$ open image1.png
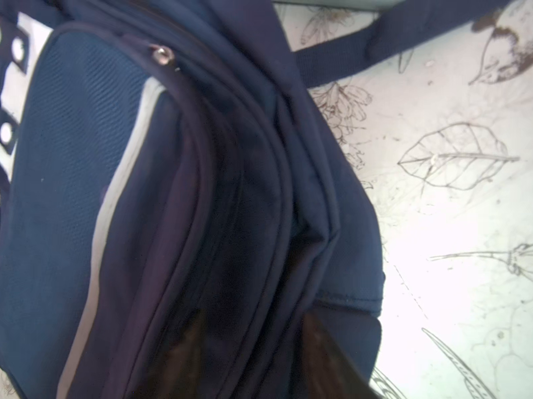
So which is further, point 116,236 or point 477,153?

Point 477,153, it's more distant.

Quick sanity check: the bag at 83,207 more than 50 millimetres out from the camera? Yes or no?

yes

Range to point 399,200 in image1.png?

Around 135 millimetres.

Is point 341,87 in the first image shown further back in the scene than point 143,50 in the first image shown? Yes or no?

yes

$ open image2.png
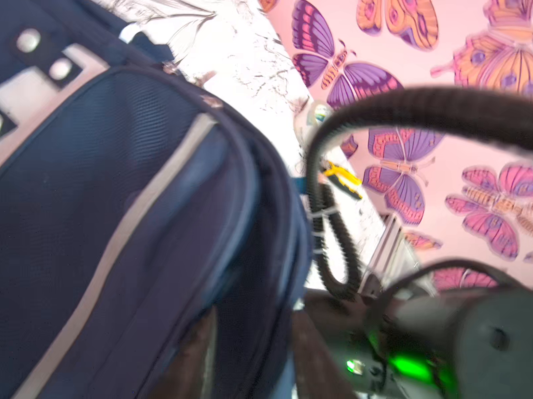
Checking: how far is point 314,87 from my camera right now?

Estimated at 607 millimetres.

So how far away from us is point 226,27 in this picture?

Around 439 millimetres.

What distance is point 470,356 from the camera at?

About 82 millimetres.

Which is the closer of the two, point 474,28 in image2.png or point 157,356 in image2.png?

Looks like point 157,356 in image2.png.

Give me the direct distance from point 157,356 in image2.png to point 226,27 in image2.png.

approx 521 millimetres

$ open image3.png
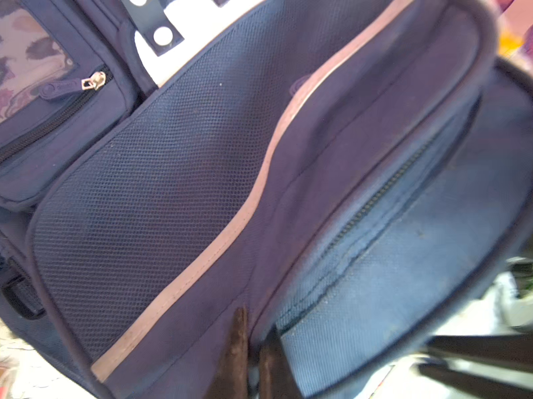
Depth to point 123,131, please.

Its depth is about 126 millimetres.

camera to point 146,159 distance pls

Close to 125 millimetres.

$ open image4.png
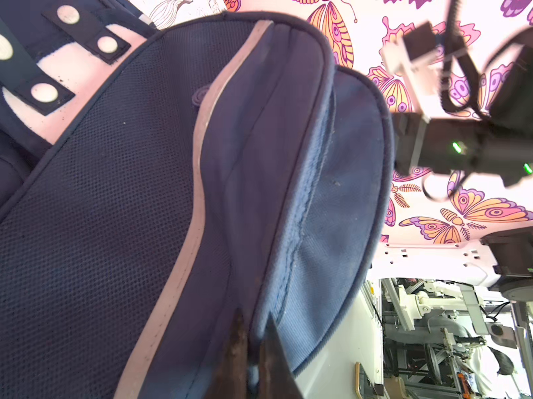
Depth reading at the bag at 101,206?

125 millimetres.

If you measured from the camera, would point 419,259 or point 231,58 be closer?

Point 231,58 is in front.

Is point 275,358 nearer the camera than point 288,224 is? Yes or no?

yes

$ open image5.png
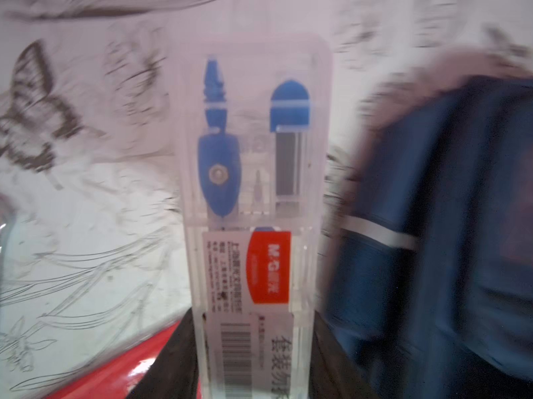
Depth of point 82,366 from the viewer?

Around 162 millimetres.

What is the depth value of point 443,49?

204 millimetres or so.

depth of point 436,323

Its depth is about 150 millimetres.

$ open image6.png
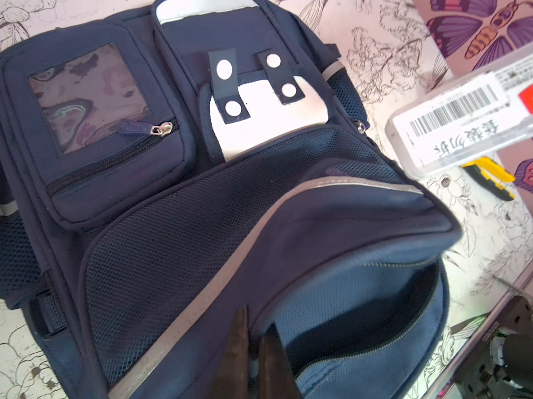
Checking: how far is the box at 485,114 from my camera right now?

Depth: 117 millimetres.

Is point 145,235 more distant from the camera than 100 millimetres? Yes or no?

yes

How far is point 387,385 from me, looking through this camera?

Roughly 153 millimetres.

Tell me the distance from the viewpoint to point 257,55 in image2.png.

Roughly 476 millimetres.

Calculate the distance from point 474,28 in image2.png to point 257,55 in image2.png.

Looks like 383 millimetres.

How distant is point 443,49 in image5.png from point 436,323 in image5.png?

Just about 208 millimetres.

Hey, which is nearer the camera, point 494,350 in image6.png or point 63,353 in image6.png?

Point 63,353 in image6.png is in front.

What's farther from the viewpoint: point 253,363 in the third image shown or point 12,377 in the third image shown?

Point 12,377 in the third image shown, by depth.

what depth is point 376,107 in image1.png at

Depth: 137 millimetres.

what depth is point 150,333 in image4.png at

Close to 113 millimetres.

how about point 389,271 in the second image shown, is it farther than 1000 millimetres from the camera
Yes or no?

no

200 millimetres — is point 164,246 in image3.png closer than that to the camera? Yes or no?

yes

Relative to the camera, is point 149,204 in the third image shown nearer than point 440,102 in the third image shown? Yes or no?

no

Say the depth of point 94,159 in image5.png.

148 millimetres.

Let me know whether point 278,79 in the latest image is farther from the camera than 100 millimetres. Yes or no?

yes

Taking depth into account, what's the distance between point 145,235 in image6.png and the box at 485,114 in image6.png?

The distance is about 214 millimetres.

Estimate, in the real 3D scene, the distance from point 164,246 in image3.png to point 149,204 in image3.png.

Roughly 24 millimetres.

